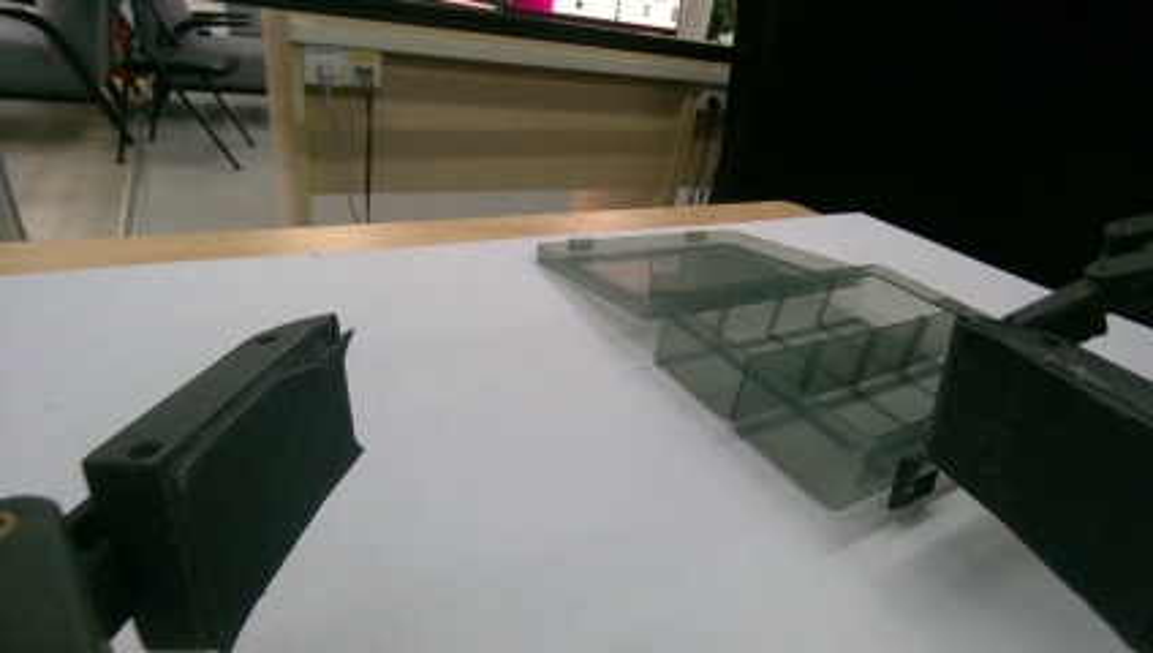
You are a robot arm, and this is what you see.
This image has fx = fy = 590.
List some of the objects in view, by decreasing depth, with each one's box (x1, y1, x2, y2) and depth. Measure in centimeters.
dark grey chair: [131, 0, 266, 133]; 282.5 cm
dark grey chair: [122, 0, 256, 171]; 278.0 cm
white wall socket: [305, 46, 381, 87]; 134.1 cm
clear grey plastic compartment box: [538, 231, 843, 318]; 43.3 cm
clear grey plastic compartment box: [655, 267, 971, 509]; 32.2 cm

